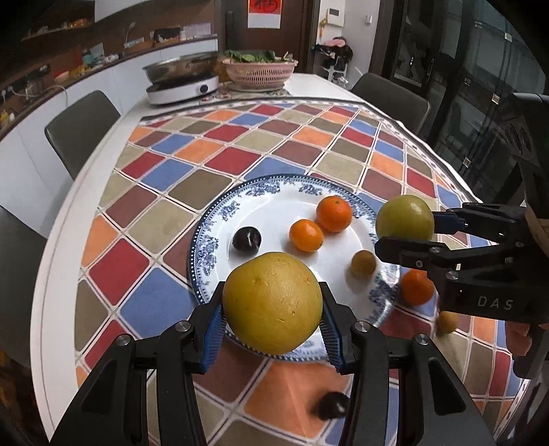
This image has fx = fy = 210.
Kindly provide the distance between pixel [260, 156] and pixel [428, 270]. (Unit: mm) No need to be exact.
286

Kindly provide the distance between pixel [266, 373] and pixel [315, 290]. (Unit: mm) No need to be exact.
106

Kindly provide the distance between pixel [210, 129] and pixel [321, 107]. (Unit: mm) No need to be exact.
319

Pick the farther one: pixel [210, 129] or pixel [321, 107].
pixel [321, 107]

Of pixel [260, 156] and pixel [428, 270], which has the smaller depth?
pixel [428, 270]

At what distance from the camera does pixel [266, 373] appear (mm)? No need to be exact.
143

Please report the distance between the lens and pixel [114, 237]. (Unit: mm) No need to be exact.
213

